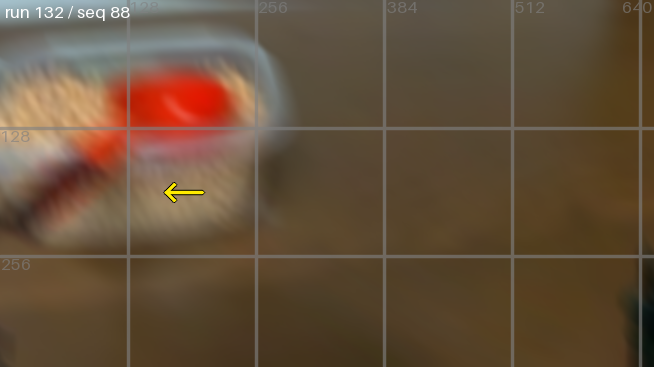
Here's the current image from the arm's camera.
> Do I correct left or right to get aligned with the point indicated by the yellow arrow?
left
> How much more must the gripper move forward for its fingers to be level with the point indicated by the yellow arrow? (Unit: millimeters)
200
